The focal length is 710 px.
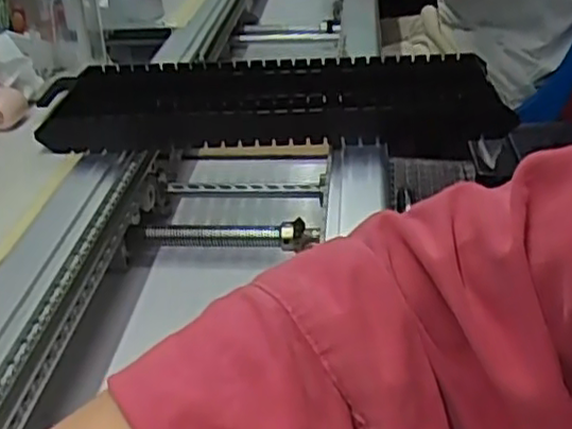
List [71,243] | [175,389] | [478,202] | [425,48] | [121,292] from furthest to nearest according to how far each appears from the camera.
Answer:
[425,48]
[121,292]
[71,243]
[478,202]
[175,389]

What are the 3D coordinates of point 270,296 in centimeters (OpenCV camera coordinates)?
(-0.6, 3.2, 27.3)

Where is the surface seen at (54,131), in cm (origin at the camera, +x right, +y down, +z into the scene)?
(-20.3, -7.3, 62.3)

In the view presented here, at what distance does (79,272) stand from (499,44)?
1039mm

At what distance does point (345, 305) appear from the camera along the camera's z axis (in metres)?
0.266

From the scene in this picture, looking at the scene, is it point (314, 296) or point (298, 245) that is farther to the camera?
point (298, 245)

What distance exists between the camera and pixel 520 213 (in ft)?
0.854

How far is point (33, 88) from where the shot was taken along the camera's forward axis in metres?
0.725

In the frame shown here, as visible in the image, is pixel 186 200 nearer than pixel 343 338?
No

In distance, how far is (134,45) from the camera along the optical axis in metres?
1.108

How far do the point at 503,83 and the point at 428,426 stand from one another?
1202 millimetres

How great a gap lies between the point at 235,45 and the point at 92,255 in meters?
0.635

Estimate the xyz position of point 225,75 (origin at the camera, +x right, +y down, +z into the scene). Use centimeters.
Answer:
(-5.9, -13.4, 68.6)

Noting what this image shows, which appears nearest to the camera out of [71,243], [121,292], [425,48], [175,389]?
[175,389]

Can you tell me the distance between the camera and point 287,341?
262mm

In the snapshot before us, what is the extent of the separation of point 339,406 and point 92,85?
527 mm

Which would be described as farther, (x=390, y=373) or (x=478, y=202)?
(x=478, y=202)

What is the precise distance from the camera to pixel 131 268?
666 millimetres

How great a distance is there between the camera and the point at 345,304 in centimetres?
26.7

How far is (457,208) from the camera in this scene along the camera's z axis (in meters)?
0.289

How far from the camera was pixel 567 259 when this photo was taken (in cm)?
23.9

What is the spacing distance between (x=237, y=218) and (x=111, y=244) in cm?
20.1

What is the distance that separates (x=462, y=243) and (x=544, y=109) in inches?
44.08
